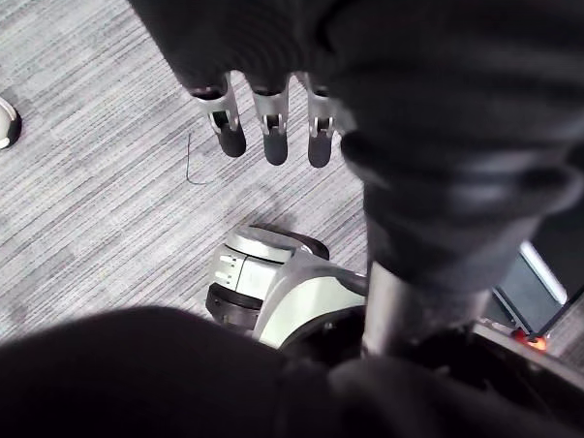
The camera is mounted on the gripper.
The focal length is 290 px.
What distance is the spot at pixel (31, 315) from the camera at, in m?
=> 0.559 meters
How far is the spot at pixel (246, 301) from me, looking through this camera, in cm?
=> 41.3 centimeters
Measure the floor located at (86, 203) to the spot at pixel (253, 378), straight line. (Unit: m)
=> 0.640 meters
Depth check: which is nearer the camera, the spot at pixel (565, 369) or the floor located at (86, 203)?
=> the spot at pixel (565, 369)
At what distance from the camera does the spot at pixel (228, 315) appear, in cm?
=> 41.3 centimeters
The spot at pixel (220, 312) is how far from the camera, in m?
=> 0.419 meters
